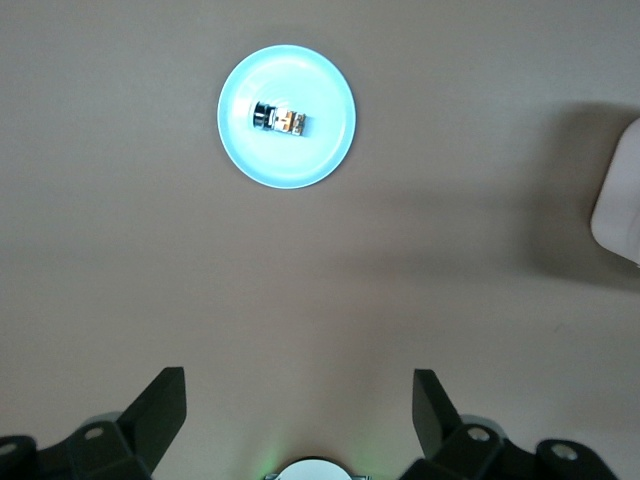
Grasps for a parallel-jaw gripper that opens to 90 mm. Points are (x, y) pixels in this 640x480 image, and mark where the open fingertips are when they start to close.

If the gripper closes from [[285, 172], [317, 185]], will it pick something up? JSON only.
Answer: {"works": false, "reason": "slips"}

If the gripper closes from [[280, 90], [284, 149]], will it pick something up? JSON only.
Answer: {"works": true}

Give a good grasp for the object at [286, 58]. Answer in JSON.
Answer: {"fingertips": [[276, 139], [296, 103]]}

